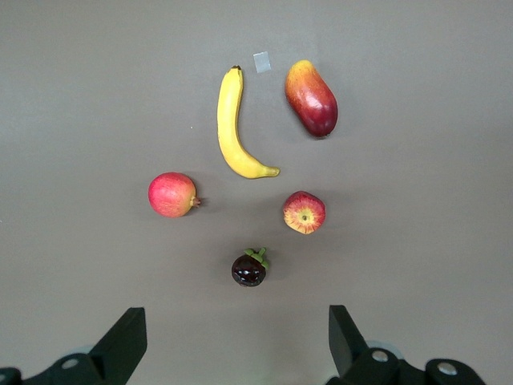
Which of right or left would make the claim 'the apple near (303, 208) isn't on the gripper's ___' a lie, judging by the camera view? right
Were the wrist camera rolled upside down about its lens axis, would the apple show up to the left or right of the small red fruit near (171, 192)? left
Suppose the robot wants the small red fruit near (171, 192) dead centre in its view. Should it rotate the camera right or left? left
